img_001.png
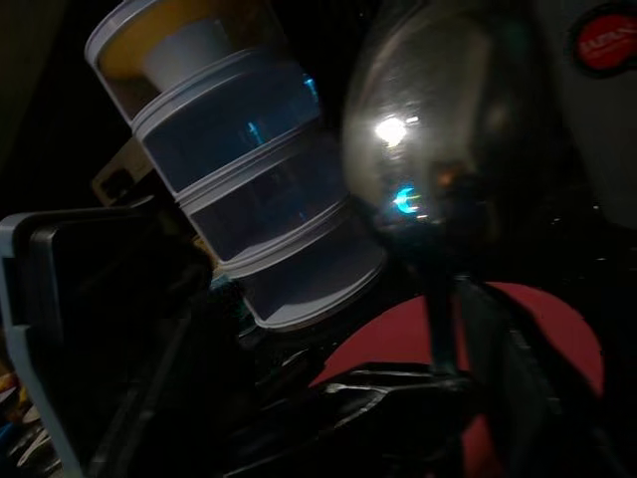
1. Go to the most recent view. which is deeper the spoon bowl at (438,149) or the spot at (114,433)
spoon bowl at (438,149)
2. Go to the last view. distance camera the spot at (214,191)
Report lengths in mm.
477
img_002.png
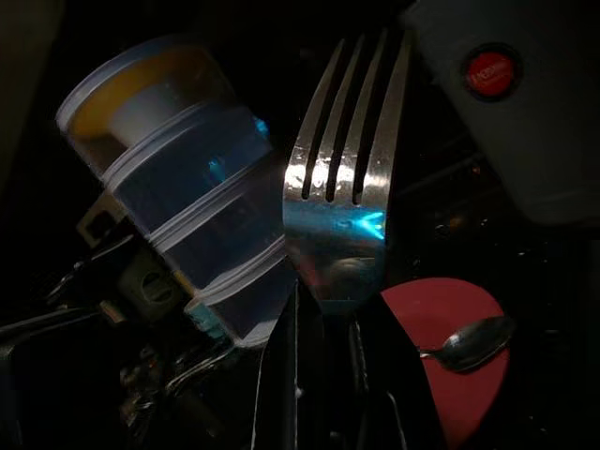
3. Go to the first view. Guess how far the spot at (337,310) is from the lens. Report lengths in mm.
483
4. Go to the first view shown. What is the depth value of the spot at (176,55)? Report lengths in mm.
443
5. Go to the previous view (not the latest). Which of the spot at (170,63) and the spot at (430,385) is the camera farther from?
spot at (170,63)
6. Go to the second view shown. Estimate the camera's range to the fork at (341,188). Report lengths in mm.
81
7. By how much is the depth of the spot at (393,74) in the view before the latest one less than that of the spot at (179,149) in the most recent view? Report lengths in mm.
384
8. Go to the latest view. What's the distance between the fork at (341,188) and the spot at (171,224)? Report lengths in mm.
456
